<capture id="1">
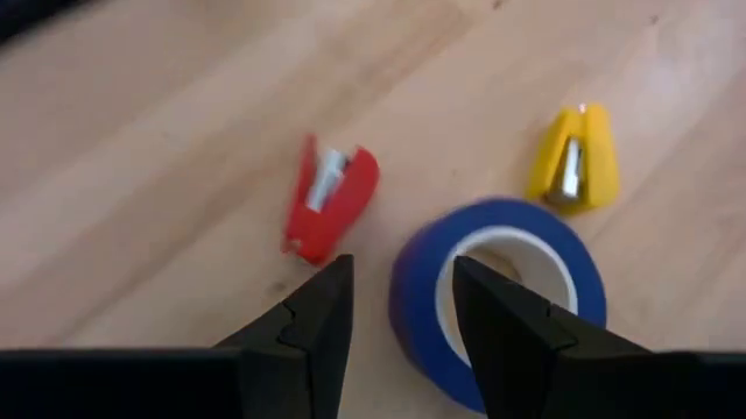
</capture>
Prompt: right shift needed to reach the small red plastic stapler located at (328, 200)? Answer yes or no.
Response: No

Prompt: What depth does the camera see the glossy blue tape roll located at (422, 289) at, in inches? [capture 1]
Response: ~4.2 inches

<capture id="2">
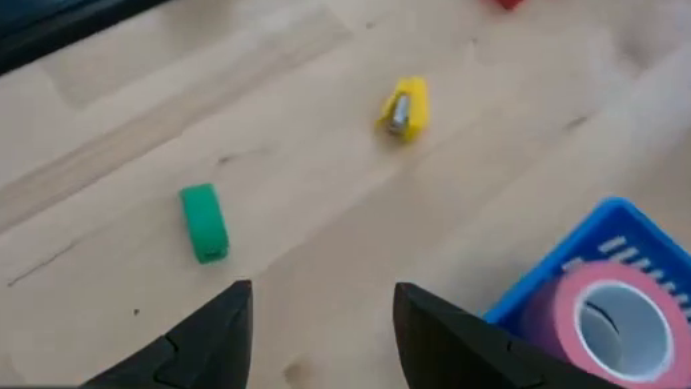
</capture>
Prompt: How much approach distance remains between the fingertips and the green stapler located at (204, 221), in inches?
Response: ~4.1 inches

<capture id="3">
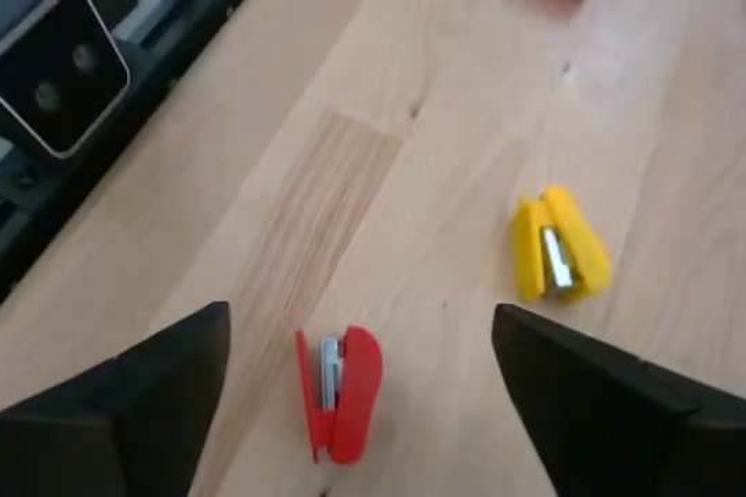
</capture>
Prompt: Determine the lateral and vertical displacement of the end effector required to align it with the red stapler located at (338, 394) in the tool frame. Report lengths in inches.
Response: 0.3 inches left / 1.2 inches down

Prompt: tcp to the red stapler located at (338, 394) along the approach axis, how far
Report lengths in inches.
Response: ~0.5 inches

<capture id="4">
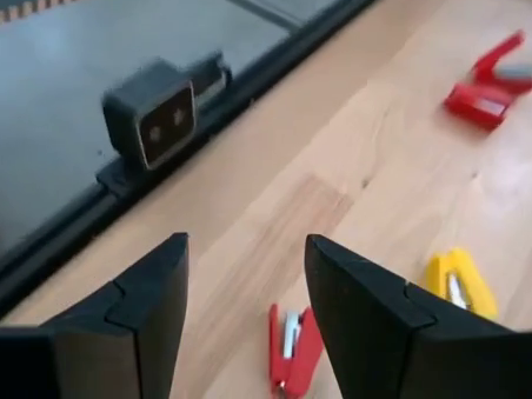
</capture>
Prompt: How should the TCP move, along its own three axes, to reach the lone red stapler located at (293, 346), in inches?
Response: 1.0 inches right / 2.8 inches down / 1.5 inches forward

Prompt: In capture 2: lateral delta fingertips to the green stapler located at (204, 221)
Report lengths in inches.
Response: 2.0 inches left

